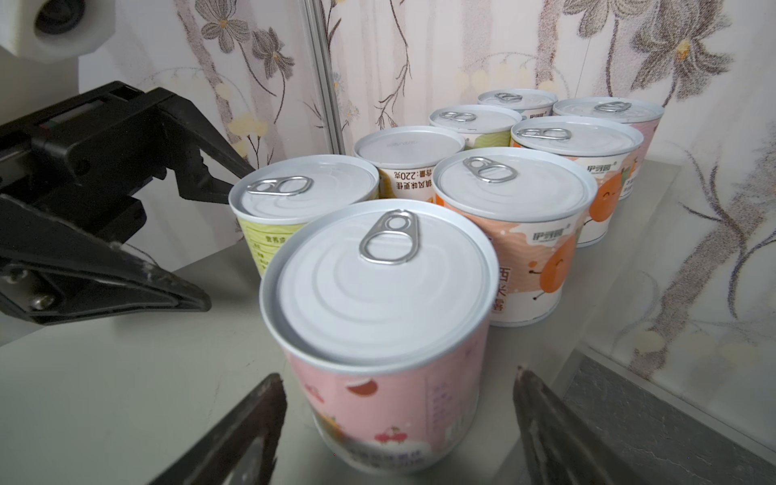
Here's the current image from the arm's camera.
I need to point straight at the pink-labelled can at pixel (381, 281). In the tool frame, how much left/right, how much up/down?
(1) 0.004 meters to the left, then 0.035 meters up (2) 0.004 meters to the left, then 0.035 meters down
1
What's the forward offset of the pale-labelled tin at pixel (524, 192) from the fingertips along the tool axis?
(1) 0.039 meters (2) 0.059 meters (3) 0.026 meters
2
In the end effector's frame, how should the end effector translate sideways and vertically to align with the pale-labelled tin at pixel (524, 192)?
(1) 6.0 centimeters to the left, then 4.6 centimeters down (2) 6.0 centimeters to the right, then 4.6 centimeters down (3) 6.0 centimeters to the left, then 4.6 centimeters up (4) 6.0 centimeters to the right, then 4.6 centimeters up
4
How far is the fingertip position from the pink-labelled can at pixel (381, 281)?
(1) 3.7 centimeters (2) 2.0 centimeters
1
